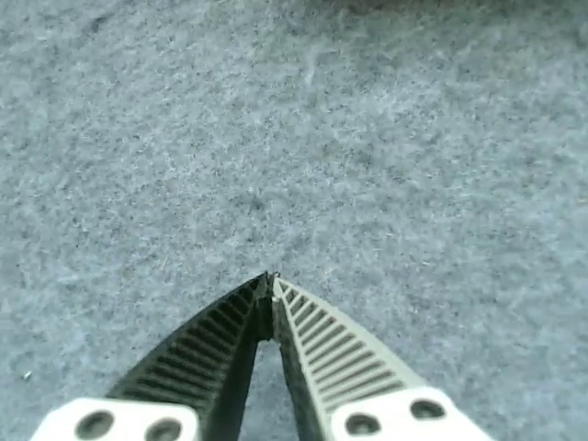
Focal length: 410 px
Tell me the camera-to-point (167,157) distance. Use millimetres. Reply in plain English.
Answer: The z-distance from the camera to point (167,157) is 152 mm.
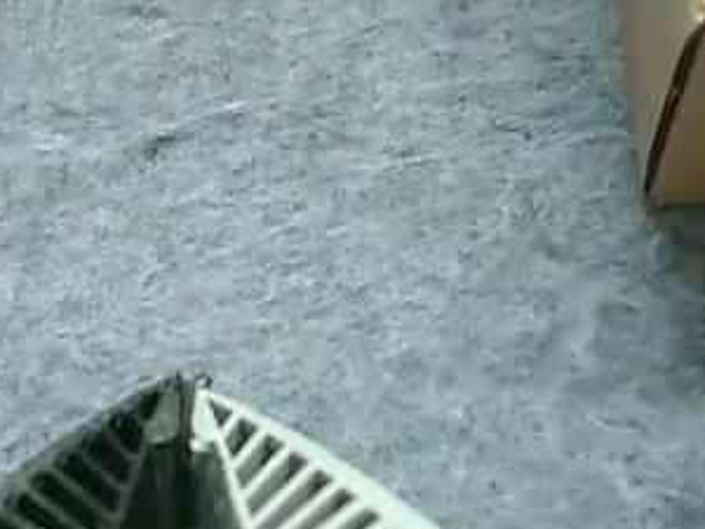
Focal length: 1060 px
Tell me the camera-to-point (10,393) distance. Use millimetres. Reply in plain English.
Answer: The z-distance from the camera to point (10,393) is 194 mm.
